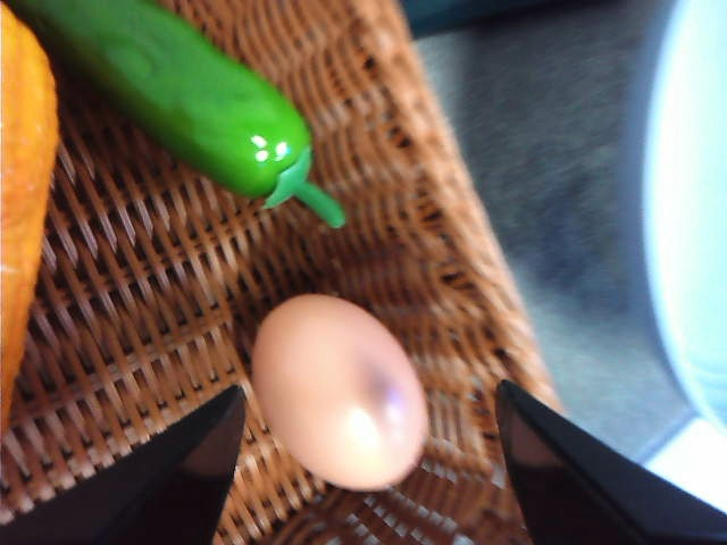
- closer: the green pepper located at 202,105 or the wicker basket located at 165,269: the green pepper
